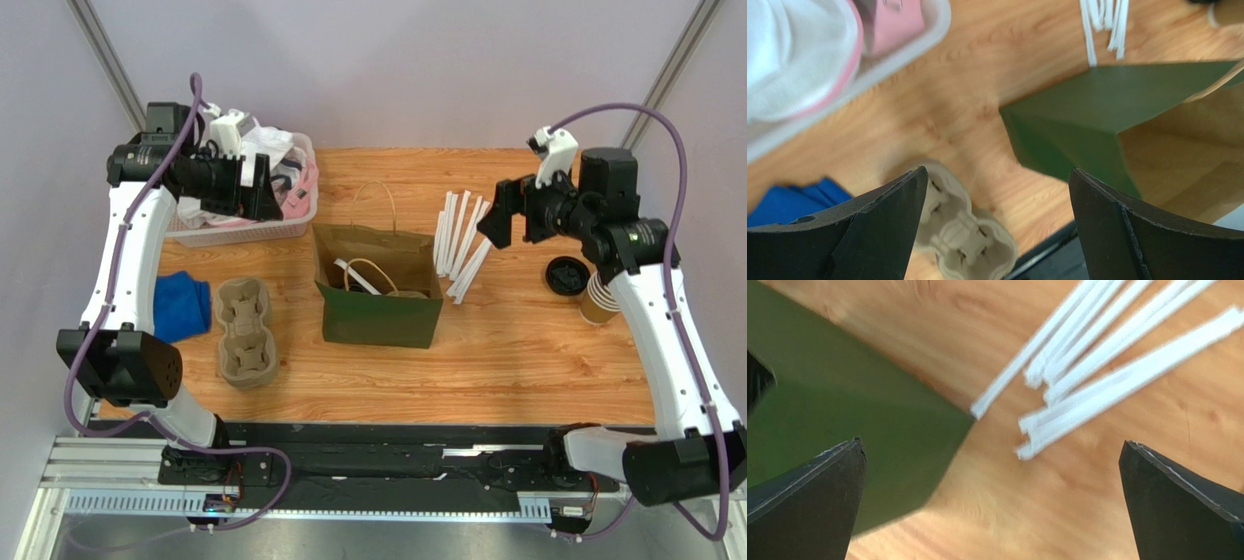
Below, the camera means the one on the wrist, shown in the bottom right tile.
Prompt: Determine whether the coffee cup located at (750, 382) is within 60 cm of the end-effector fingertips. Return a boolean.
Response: true

